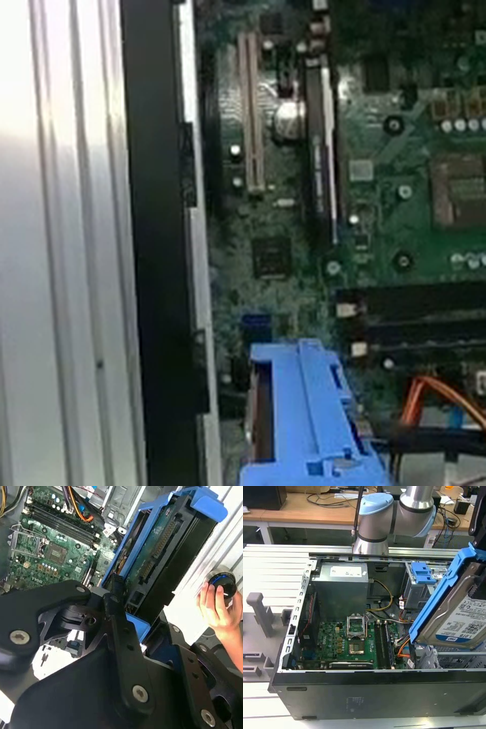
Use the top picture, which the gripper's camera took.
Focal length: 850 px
please estimate depth for the surface at 9,224
Measure in centimetres. A rough figure will do. Leave out the unit.

49

Could you estimate how far the surface at 442,461 is from the camera in centimetres? A rough figure will do. Leave out the unit.

42

Report the depth value at the surface at 414,416. Measure in centimetres. A rough figure will do. Leave out the unit.

41

So how far is the surface at 337,264 from the surface at 9,224 in centimetres? A rough figure will do. Leave out the unit.

19

What's the depth of the surface at 337,264 in this frame in centimetres? A rough figure will do. Leave out the unit.

46

